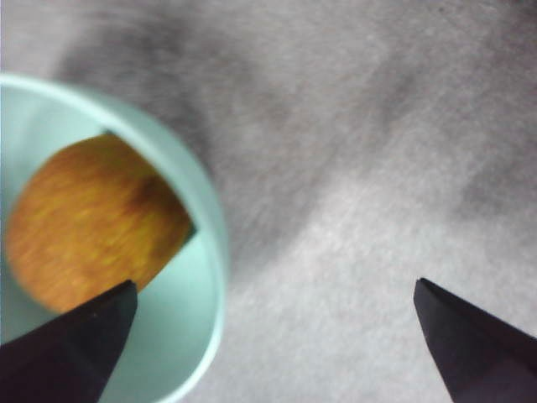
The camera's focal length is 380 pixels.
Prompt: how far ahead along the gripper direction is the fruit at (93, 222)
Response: Along the tool axis, the fruit at (93, 222) sits beyond the tool tip by 0.7 centimeters.

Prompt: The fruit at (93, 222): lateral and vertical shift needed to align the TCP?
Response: To aim the arm at the fruit at (93, 222), jog it 5.9 centimeters to the left and 2.2 centimeters up.

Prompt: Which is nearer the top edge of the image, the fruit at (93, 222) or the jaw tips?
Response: The fruit at (93, 222) is nearer the top of the image than the jaw tips.

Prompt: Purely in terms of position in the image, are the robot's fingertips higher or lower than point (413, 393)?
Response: In the image, the robot's fingertips appear higher than point (413, 393).

